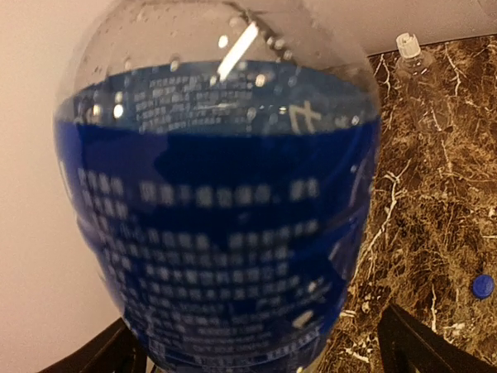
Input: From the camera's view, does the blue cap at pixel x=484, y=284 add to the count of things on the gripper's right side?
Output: yes
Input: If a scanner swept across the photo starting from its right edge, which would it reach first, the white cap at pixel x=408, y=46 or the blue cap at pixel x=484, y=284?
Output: the blue cap
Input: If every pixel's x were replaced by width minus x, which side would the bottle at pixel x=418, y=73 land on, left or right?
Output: left
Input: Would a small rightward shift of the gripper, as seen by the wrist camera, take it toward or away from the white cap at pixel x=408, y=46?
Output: toward
